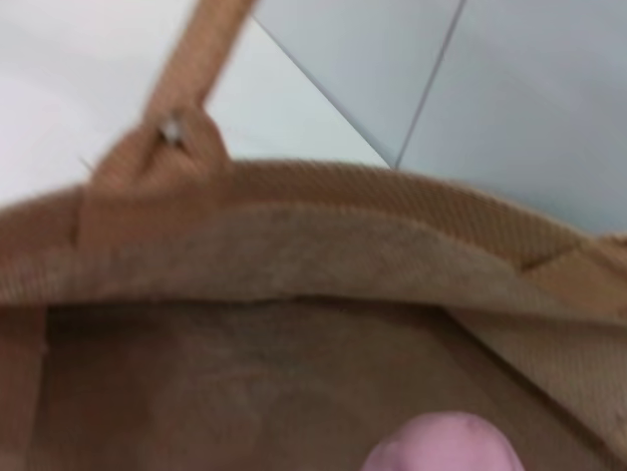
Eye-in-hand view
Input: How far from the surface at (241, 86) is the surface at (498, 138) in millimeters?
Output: 262 millimeters
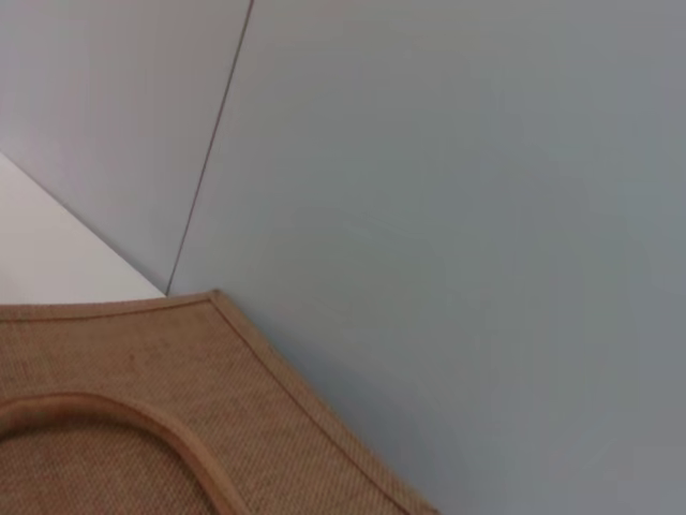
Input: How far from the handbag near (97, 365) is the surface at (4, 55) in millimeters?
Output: 469 millimeters
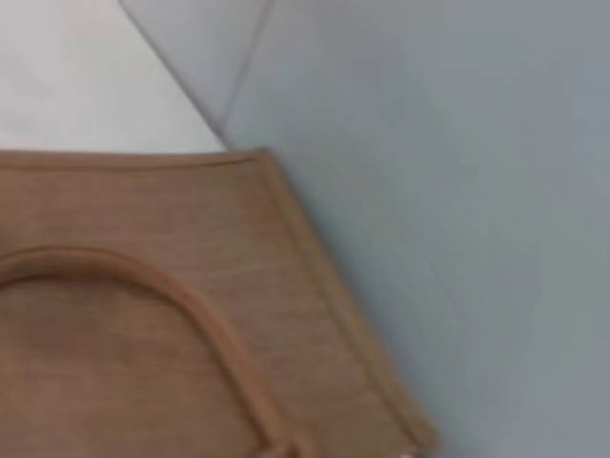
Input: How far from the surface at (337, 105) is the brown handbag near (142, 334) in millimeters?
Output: 196 millimeters
